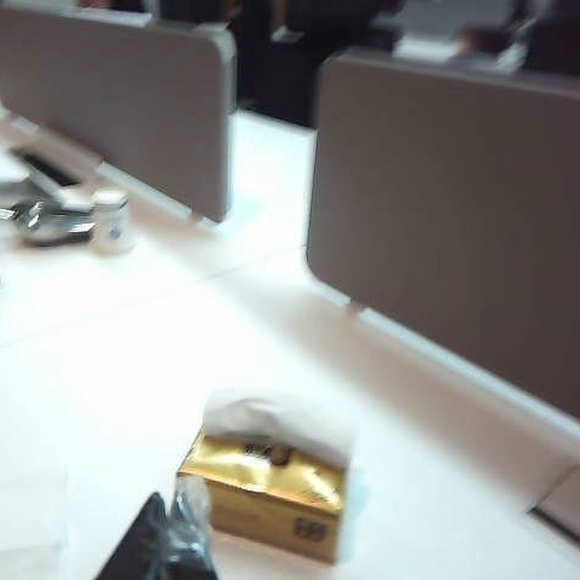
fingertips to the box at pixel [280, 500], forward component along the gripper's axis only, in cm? 21.4 cm more.
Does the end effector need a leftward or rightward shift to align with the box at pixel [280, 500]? From what I can see, right.
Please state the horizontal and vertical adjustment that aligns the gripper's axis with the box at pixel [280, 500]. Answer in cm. Shift 5.0 cm to the right and 27.8 cm down.
